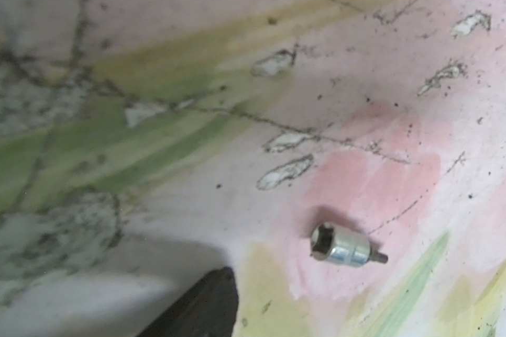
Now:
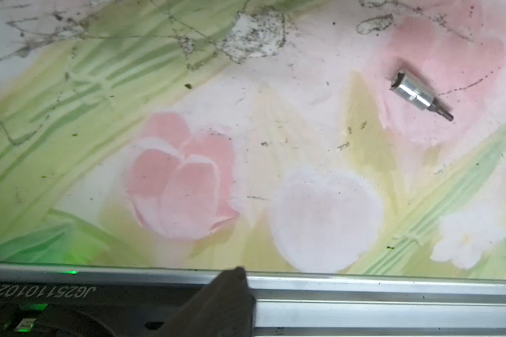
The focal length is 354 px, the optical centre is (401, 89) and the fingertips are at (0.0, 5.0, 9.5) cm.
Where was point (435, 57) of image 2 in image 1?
[366, 192]
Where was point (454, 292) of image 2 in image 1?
out of view
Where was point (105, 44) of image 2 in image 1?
out of view
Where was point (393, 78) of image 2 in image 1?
[312, 234]
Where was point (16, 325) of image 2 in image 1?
out of view
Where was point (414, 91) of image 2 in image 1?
[350, 248]
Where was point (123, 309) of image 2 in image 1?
out of view
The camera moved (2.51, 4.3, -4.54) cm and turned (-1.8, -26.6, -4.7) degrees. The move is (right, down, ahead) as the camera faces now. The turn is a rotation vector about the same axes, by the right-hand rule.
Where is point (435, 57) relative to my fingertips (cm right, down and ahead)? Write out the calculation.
Match in image 1: (366, 192)
Lens distortion: small
Without the rotation = (366, 192) rotated by (1.8, 26.6, 4.7) degrees = (527, 189)
Disparity in y = 189 - 57 = 132 px
Pixels from centre = 189 - 89 = 100 px
Depth = (focal length · move down - pixels from centre · move ahead) / disparity = (354 · 4.3 - 100 · (-4.54)) / 132 = (1522.2 - (-454)) / 132 = 1976.2 / 132 = 15.0 cm
Right of the camera = (x - centre x) · depth / focal length = (435 - 401) · 15.0 / 354 = 1.4 cm
Down from the camera = (y - centre y) · depth / focal length = (57 - 89) · 15.0 / 354 = -1.4 cm
Offset = (right, down, depth) - fingertips = (1.4, -1.4, 15.0) - (0.0, 5.0, 9.5) = (1.4, -6.4, 5.5) cm
Between the fingers? no
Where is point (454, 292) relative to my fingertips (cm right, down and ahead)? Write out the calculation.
Match in image 1: out of view, so can't triangulate
Depth ≈ 22.1 cm
Right of the camera ≈ 3.3 cm
Down from the camera ≈ 11.9 cm
Offset = (right, down, depth) - fingertips = (3.3, 11.9, 22.1) - (0.0, 5.0, 9.5) = (3.3, 6.9, 12.6) cm
Between the fingers? no
